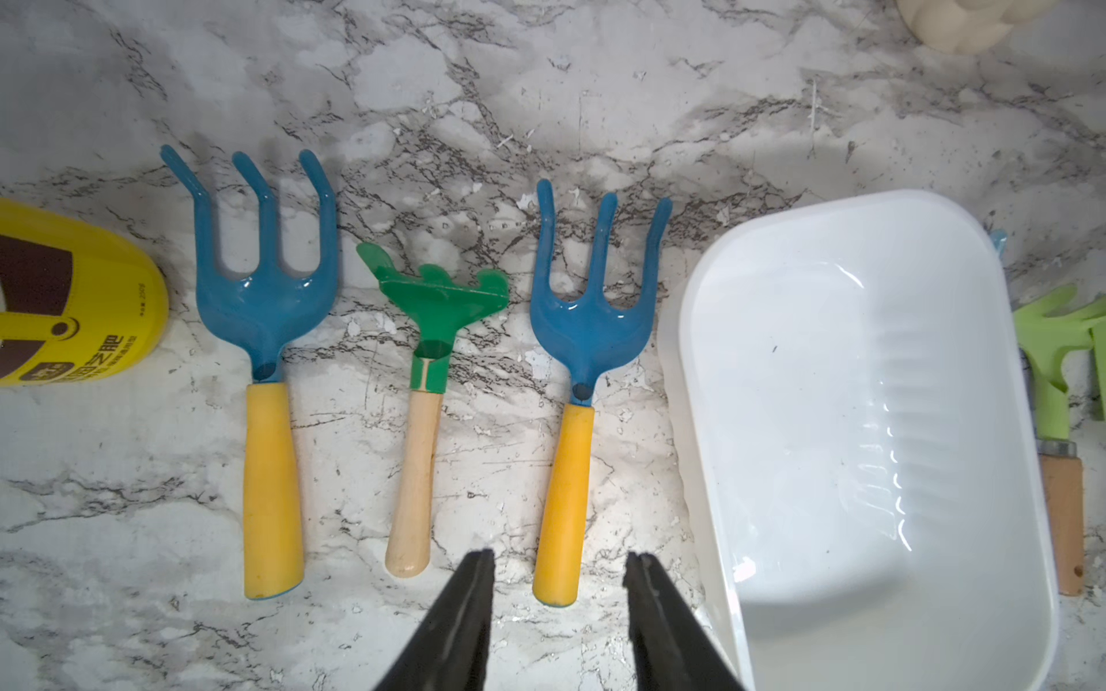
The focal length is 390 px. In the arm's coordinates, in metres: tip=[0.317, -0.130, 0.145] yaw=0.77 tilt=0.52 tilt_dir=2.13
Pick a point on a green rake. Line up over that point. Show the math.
Green rake: pixel (436, 300)
Where the gripper would land: (530, 451)
Gap right in the image ~ -0.052 m
Gap up in the image ~ 0.081 m
Image right, in the arm's axes = (cos(yaw), sin(yaw)) = (cos(0.77), sin(0.77)) = (0.718, 0.696)
Image up, in the arm's axes = (-sin(yaw), cos(yaw)) = (-0.696, 0.718)
Move = gap right * image right + gap up * image up = -0.052 * (0.718, 0.696) + 0.081 * (-0.696, 0.718) = (-0.094, 0.022) m
New position = tip + move = (0.317, -0.130) + (-0.094, 0.022) = (0.223, -0.108) m
Length of the move = sqrt((-0.094)**2 + 0.022**2) = 0.097 m
Already lined up (within 0.02 m)? 0.097 >= 0.02, so no
